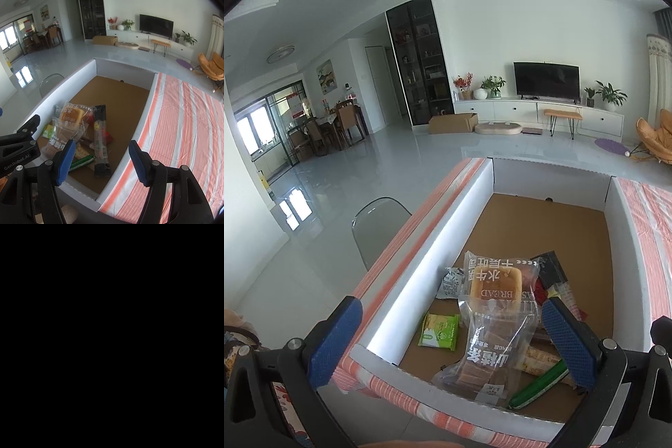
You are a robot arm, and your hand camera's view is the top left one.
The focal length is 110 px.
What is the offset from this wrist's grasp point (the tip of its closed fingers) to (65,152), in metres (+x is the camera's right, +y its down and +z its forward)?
(-0.031, -0.001, -0.039)

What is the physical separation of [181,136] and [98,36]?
298.4 cm

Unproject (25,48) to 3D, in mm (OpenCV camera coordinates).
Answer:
(-3733, -2917, 2876)

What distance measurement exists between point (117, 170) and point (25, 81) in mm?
2563

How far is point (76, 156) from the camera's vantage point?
282mm

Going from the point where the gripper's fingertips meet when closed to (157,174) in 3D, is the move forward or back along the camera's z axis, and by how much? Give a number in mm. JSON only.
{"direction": "back", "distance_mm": 62}

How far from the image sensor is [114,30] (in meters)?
2.28

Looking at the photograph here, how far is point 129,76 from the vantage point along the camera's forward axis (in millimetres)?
463

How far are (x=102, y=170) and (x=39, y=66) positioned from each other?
9.446 ft

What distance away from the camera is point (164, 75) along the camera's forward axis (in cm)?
55.8

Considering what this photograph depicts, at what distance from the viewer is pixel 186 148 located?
291 millimetres

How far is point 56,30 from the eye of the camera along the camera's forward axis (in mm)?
2661

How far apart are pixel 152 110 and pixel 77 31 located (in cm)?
477.2

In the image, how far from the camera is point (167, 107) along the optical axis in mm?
402

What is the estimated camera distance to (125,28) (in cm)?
220.8

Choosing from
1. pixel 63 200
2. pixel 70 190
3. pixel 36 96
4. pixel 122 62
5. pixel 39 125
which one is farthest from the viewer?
pixel 36 96

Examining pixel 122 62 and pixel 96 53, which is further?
pixel 96 53

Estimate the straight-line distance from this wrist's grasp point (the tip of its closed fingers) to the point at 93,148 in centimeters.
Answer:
18.2

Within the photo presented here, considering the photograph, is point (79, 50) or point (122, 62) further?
point (79, 50)

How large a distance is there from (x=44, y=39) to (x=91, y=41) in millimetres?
1885

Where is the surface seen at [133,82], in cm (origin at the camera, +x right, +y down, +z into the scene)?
(10.2, -13.6, 47.8)

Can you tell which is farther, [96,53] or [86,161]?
[96,53]

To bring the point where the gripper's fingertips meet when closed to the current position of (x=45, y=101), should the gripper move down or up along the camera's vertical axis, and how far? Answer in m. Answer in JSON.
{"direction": "up", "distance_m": 0.075}

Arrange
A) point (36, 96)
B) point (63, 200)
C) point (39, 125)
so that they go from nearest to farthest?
point (63, 200) < point (39, 125) < point (36, 96)

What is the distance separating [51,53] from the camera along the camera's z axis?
98.95 inches

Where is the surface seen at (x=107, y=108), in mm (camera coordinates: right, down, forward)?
(-16, -13, 401)

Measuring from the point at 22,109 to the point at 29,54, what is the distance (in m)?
3.69
